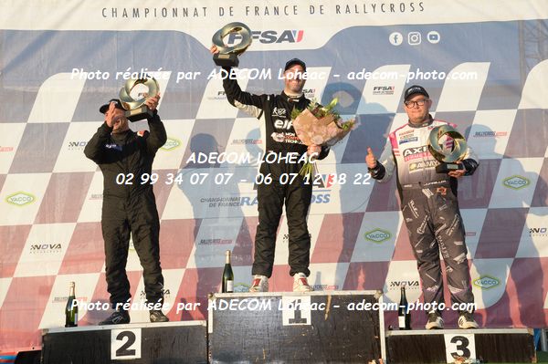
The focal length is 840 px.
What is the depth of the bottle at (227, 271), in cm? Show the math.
Edges: (227, 249), (227, 293)
True size: about 31.1 cm
Size in the image = 293 - 249 = 44 px
Depth = focal length * true size / size in the image = 840 * 31.1 / 44 = 593.7 cm
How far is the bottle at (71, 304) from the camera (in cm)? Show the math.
Edges: (72, 281), (71, 327)
True size: about 32.6 cm
Size in the image = sqrt((72 - 71)^2 + (327 - 281)^2) = 46 px
Depth = focal length * true size / size in the image = 840 * 32.6 / 46 = 595.3 cm
